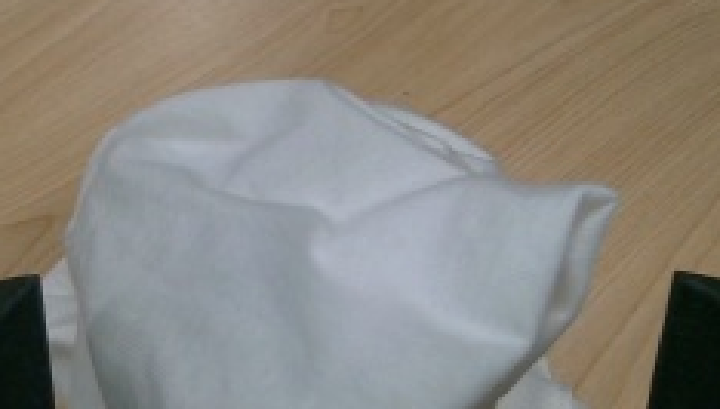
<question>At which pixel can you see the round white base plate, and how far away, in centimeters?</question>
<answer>not in this picture</answer>
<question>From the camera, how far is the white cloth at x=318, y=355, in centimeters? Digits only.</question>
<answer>8.7</answer>
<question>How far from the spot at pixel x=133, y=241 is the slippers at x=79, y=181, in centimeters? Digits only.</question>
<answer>slippers not visible</answer>
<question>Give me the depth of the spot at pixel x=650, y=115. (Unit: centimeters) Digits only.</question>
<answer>27.2</answer>
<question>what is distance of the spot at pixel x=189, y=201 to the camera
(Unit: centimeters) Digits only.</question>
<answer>10.6</answer>
